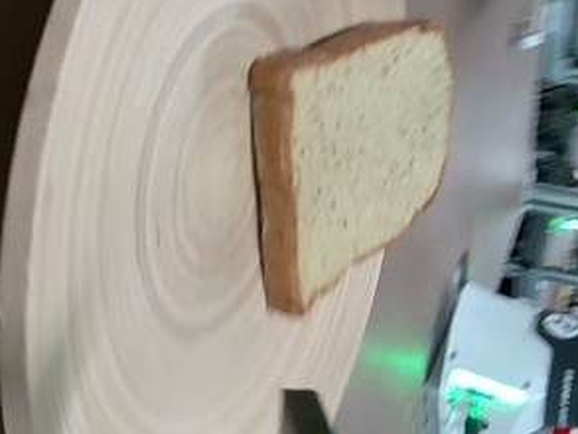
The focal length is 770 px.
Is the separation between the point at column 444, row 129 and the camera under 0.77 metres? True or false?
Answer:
true
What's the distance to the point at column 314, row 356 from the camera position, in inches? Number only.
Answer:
14.9
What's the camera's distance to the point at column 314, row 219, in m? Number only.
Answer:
0.315
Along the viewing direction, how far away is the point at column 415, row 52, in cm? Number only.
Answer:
36.9
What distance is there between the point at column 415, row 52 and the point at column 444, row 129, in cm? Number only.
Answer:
7.3
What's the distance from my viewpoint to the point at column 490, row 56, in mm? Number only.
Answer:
932
